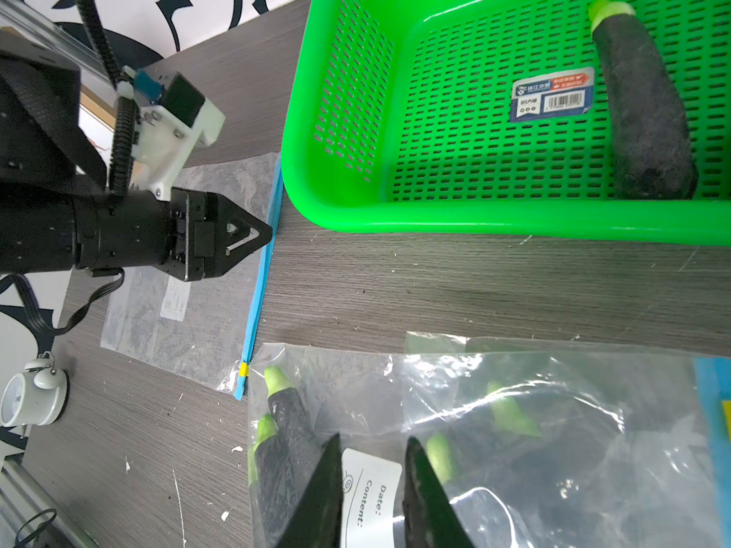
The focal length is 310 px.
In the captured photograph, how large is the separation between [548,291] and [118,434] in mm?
554

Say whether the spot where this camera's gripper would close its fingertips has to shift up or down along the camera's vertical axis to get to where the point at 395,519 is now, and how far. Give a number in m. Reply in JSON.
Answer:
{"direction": "down", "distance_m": 0.062}

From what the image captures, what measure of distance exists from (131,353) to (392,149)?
45.0 centimetres

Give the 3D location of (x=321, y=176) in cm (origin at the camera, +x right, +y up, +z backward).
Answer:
(-3.2, 6.7, -22.7)

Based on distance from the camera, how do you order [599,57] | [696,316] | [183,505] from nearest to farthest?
[696,316], [599,57], [183,505]

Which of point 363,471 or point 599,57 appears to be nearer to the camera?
point 363,471

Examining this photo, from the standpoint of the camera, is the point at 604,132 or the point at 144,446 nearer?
the point at 604,132

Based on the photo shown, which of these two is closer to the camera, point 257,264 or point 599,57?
point 599,57

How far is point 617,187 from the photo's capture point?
0.574ft

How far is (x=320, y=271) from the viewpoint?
312 millimetres

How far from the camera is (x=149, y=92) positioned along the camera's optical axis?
230mm

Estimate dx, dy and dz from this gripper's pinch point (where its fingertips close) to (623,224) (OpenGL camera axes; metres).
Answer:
(0.099, 0.070, -0.024)

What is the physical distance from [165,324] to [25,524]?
35.4 cm

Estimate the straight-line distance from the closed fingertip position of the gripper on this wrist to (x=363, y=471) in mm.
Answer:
95

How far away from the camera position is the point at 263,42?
44.3cm

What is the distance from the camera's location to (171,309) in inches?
16.76

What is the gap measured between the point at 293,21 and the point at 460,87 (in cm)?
28.6

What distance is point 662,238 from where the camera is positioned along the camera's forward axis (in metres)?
0.113

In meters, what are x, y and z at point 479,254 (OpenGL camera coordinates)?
(0.089, 0.014, -0.236)

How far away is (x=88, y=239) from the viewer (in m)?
0.204

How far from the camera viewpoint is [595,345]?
0.185 meters

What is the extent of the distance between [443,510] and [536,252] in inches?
7.61

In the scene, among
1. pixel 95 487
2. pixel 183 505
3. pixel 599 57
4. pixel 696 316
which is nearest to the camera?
pixel 696 316

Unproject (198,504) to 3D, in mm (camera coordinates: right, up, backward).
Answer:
(-178, -231, -336)

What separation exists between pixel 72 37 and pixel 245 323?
675 mm

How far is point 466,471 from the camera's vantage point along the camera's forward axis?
0.609ft

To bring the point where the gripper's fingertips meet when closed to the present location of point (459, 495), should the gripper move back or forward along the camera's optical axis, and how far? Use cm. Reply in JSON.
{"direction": "back", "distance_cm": 2.7}
